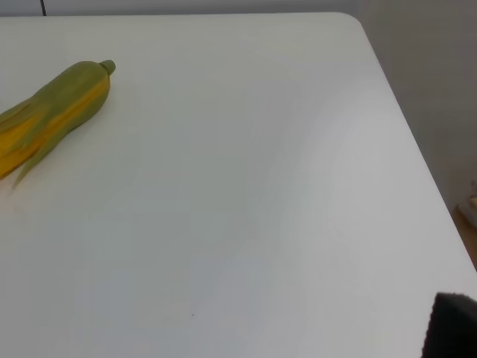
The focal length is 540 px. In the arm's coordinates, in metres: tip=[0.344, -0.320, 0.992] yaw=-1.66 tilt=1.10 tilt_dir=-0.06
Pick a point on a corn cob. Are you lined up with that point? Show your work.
Corn cob: at (33, 124)
Where the gripper would land if lowered vertically: below the picture
Gap right in the picture ≈ -0.147 m
Gap up in the picture ≈ 0.303 m
Picture right, in the arm's axes = (cos(yaw), sin(yaw)) = (cos(-1.66), sin(-1.66)) = (-0.089, -0.996)
Picture up, in the arm's axes = (-sin(yaw), cos(yaw)) = (0.996, -0.089)
Move = gap right × picture right + gap up × picture up = -0.147 × (-0.089, -0.996) + 0.303 × (0.996, -0.089) = (0.315, 0.119) m
Goal = tip + move = (0.344, -0.320) + (0.315, 0.119) = (0.659, -0.201) m
Distance to move = √(0.315² + 0.119²) = 0.337 m
Lined up (within 0.02 m)? 0.337 ≥ 0.02, so no
